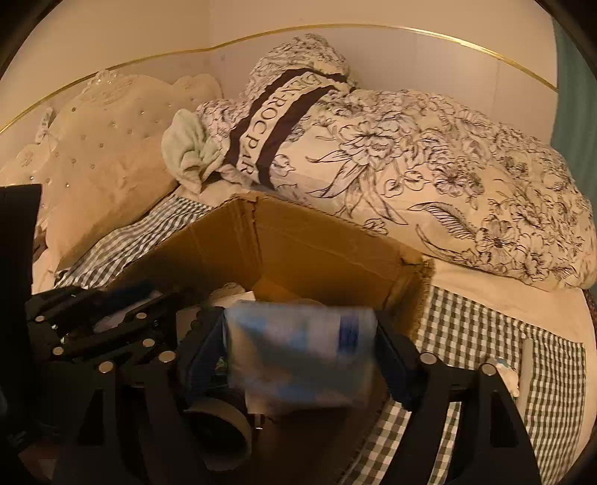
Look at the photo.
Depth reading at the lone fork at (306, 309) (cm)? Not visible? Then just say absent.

absent

Camera-to-pixel (419, 217) range (cm)?

34.4 cm

Do you see a blurred blue-and-white packet anywhere? (yes/no)

yes

In this photo, does pixel (445, 318) lie less than 13 cm from the point the shot was taken from? (yes/no)

no

Pixel (151, 197) closer than the checked cloth at (478, 328)? (yes/no)
Not visible? Then just say absent.

no

Which sits in front relative to the camera, the box at (317, 253) or pixel (361, 259)? Not visible? Then just say absent.

pixel (361, 259)

